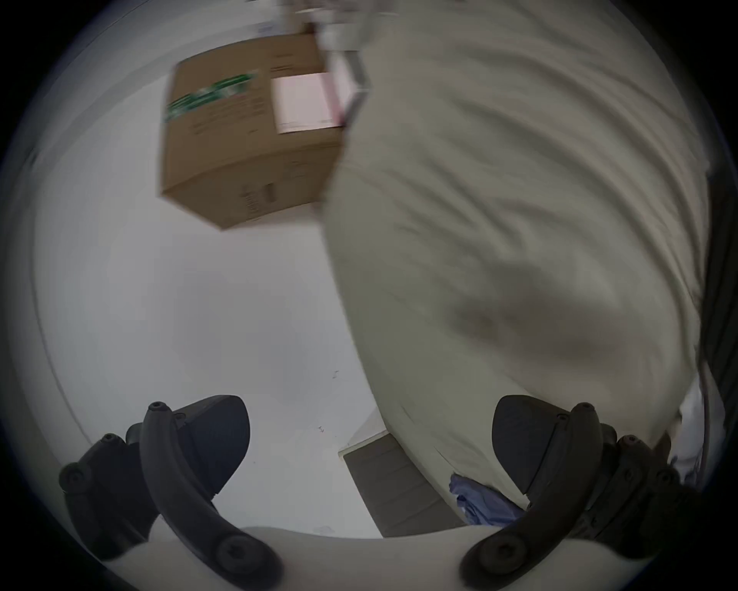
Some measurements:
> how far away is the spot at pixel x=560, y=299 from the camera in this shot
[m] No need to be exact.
0.15
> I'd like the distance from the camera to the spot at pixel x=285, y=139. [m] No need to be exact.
0.43
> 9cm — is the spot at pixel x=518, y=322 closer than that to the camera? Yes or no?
No.
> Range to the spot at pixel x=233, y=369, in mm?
962
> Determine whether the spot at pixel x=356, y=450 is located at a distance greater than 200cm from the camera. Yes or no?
No.
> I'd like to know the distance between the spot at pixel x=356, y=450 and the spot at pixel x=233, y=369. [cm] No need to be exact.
96
